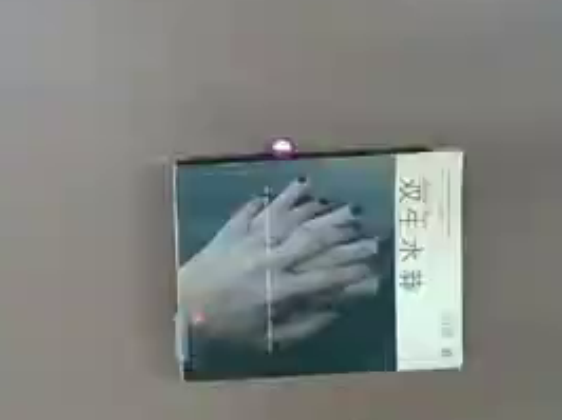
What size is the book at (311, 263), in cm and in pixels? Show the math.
Actual span ≈ 21.1 cm
Edges: (176, 263), (461, 263)
Apparent span = 461 − 176 = 285 px
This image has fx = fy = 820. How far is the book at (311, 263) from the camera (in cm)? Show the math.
Depth = focal length × actual span / apparent span = 820 × 21.1 / 285 = 60.7 cm
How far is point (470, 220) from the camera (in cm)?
61.2
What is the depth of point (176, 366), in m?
0.64
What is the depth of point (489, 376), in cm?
63.1
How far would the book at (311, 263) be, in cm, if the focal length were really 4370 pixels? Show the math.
Depth = focal length × actual span / apparent span = 4370 × 21.1 / 285 = 323.5 cm
